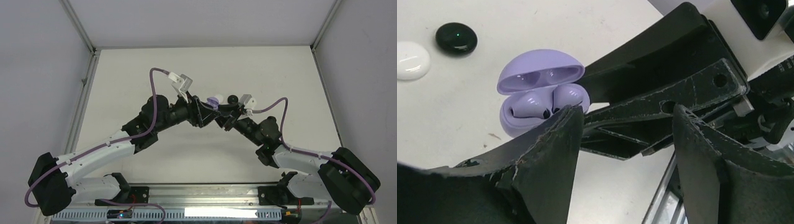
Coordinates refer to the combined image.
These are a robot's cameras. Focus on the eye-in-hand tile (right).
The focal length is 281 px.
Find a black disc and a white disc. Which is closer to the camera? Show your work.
Black disc: at (457, 38), depth ≈ 36.7 cm
White disc: at (411, 59), depth ≈ 32.6 cm
Compare the depths: 32.6 < 36.7
Closer to the camera: white disc
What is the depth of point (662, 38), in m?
0.18
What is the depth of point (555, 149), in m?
0.10
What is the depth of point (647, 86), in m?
0.20
